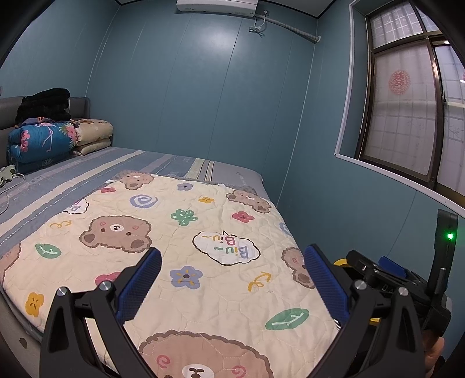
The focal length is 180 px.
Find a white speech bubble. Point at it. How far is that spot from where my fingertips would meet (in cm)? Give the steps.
Where the fingertips would meet: at (232, 244), depth ≈ 13.1 cm
White speech bubble: at (226, 247), depth ≈ 51.3 cm
Ahead = object depth - fingertip depth = 51.3 - 13.1 = 38.2 cm
Right of the fingertips ≈ -1.7 cm
Down from the fingertips ≈ 11.2 cm
Total distance = √(ahead² + right² + down²) = √(38.2² + (-1.7)² + 11.2²) = 39.8 cm
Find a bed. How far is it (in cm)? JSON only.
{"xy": [162, 163], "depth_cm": 140.8}
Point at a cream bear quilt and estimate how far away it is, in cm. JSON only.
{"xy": [186, 232], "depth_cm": 54.5}
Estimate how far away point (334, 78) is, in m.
1.021
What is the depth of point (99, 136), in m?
1.394
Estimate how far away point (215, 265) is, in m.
0.444
